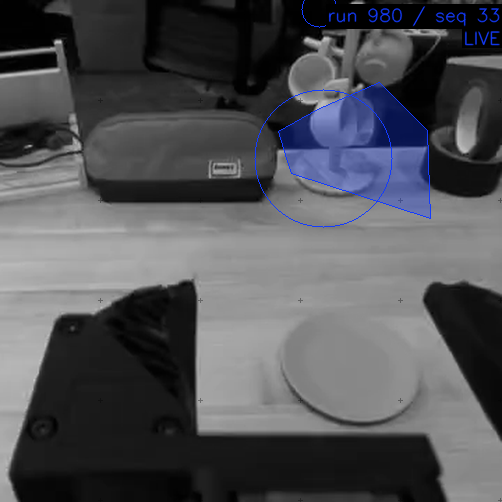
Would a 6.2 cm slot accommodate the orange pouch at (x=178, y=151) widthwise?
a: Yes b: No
b
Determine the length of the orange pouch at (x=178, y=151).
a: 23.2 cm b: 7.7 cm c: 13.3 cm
a
